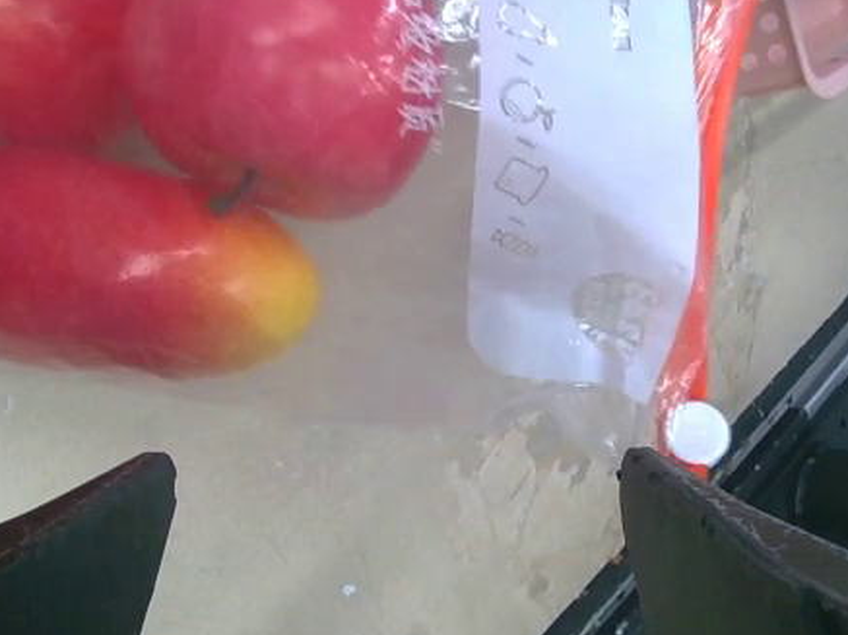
### The white label at (575, 94) sideways from the fingers: how far (cm)? Use signs: + is right.
+4

